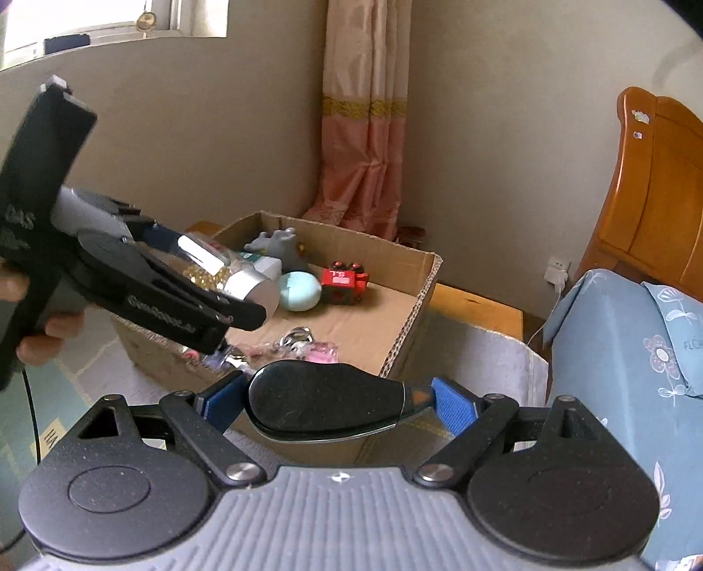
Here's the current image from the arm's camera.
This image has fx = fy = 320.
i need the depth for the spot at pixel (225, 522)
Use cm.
4.2 cm
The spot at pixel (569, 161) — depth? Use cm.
82.1 cm
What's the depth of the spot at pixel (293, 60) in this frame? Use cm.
66.4 cm
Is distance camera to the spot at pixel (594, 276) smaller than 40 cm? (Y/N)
N
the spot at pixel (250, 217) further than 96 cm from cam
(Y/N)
N
